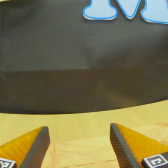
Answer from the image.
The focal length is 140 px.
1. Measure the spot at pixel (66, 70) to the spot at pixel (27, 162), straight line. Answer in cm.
43 centimetres
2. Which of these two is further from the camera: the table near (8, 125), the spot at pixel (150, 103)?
the spot at pixel (150, 103)
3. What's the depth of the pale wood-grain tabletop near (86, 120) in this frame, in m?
0.50 metres
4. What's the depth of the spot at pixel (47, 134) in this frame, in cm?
14 centimetres
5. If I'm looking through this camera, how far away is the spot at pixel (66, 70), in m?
0.49 metres
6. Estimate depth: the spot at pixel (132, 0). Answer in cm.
44 centimetres
